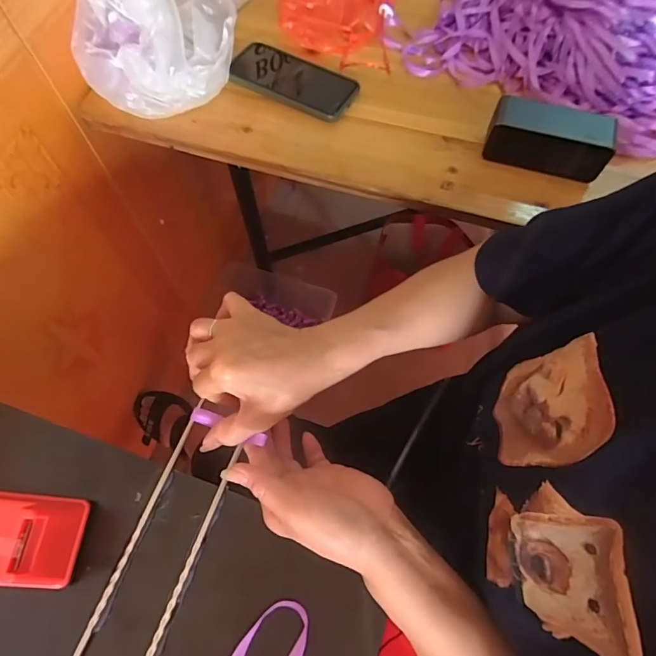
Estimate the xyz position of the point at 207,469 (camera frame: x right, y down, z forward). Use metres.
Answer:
(-0.101, 0.118, 0.374)

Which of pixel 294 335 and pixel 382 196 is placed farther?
pixel 382 196

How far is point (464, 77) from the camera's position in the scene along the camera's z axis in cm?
58.5

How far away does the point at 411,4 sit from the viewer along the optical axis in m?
0.656

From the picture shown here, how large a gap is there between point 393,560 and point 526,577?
0.086 m

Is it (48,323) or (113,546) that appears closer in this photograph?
(113,546)

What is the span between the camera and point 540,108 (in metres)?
0.495

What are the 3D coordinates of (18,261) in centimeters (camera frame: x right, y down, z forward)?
(-39.1, -8.5, 56.7)

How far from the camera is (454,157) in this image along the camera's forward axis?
537 mm

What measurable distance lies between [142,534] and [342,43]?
634 mm

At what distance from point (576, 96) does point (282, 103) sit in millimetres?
369

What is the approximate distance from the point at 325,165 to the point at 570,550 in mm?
442

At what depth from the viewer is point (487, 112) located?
54.9cm

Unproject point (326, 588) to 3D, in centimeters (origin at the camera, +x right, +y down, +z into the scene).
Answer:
(-0.1, 19.9, 34.3)

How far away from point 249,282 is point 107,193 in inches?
21.82

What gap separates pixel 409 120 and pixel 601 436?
44.3cm

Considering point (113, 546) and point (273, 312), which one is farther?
point (273, 312)

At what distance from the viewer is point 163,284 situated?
0.973m

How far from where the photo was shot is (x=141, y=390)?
961mm

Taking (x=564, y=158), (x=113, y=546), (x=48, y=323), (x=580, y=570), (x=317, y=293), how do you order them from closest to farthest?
(x=580, y=570) → (x=113, y=546) → (x=564, y=158) → (x=48, y=323) → (x=317, y=293)

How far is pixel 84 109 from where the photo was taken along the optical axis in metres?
0.567

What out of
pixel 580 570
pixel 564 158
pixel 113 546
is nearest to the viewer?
pixel 580 570

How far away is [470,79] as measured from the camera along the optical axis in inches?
22.94
